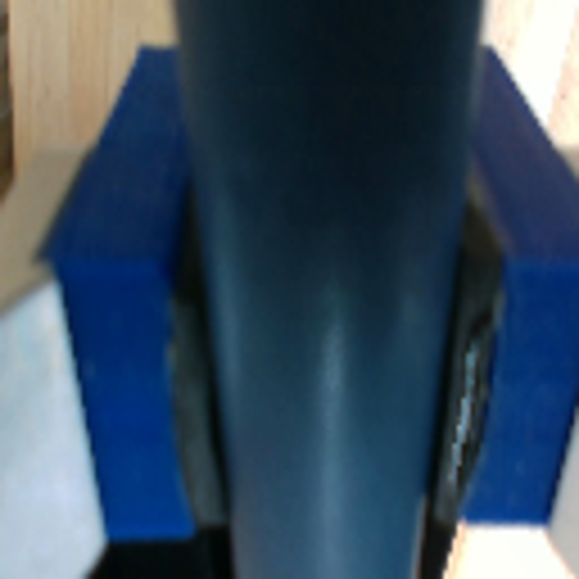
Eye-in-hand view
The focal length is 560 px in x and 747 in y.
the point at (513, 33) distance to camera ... 45.2 cm
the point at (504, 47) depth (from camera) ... 45.7 cm
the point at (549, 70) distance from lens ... 46.0 cm
